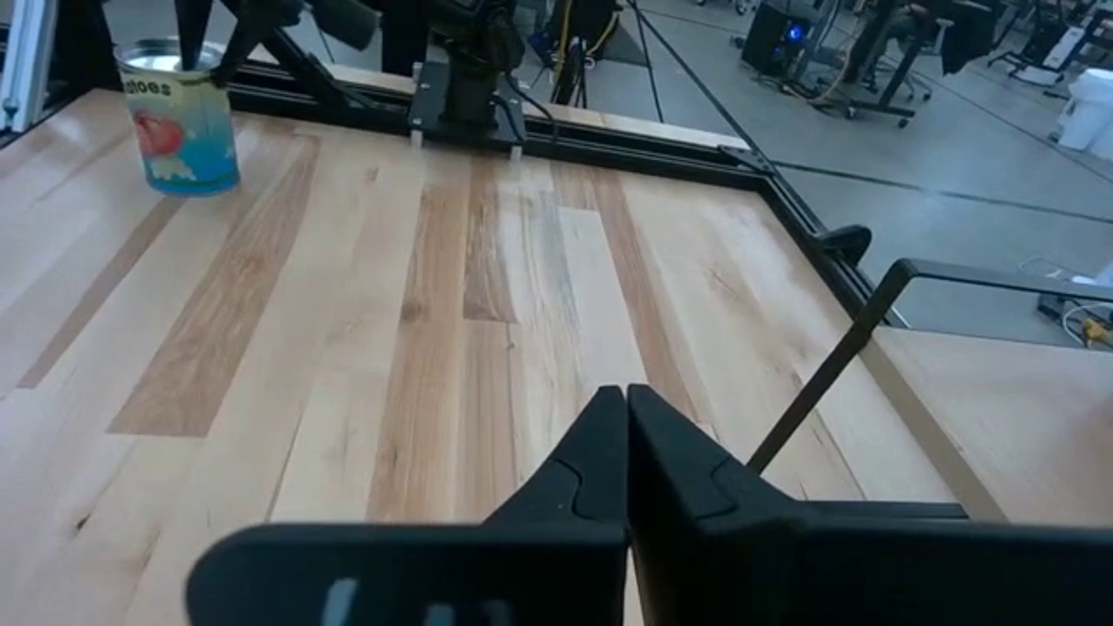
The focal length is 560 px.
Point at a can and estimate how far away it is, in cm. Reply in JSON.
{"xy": [179, 110], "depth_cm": 41.5}
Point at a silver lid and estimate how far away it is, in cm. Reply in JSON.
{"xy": [148, 54], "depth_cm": 41.1}
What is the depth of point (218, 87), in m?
0.425
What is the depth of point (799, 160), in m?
3.231
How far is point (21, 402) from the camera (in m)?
0.289
